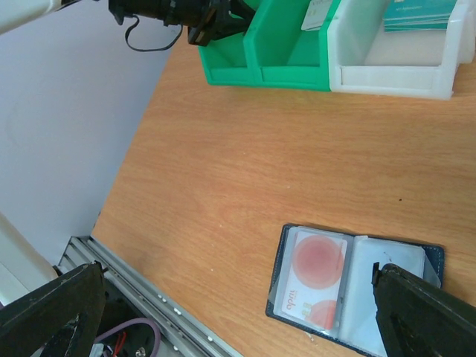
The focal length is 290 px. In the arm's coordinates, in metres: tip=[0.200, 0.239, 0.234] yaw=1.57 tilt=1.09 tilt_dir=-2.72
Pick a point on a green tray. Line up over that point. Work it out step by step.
Green tray: pixel (277, 55)
Where the gripper would land: (397, 312)
Offset right in the image ~ -0.073 m
Offset up in the image ~ 0.337 m
Image right, in the arm's axes = (cos(yaw), sin(yaw)) = (cos(1.57), sin(1.57)) = (0.001, 1.000)
Image up, in the arm's axes = (-sin(yaw), cos(yaw)) = (-1.000, 0.001)
Move = offset right * image right + offset up * image up = -0.073 * (0.001, 1.000) + 0.337 * (-1.000, 0.001) = (-0.337, -0.073) m
Goal = tip + move = (0.200, 0.239) + (-0.337, -0.073) = (-0.137, 0.166) m
Length of the move = sqrt((-0.337)**2 + (-0.073)**2) = 0.345 m
Lined up before the move (within 0.02 m)? 0.345 >= 0.02, so no
